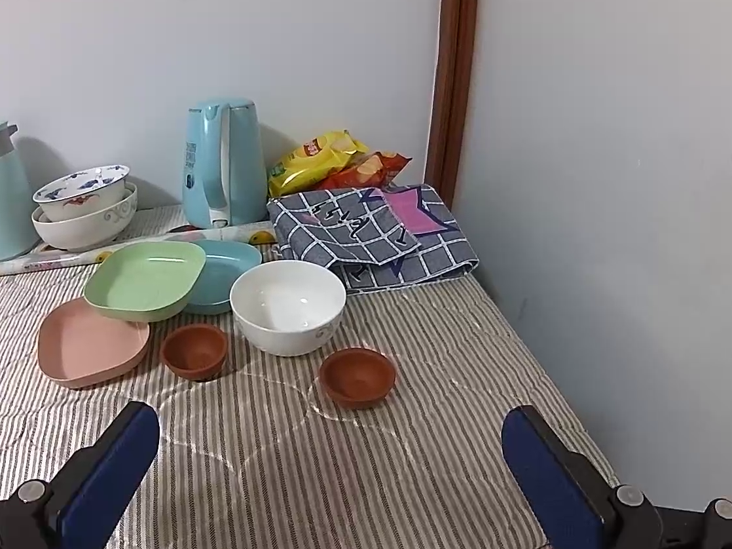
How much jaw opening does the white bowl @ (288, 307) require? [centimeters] It measures about 11.7 centimeters.
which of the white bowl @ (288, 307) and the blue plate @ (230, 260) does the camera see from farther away It would be the blue plate.
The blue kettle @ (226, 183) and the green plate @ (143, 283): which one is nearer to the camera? Going with the green plate.
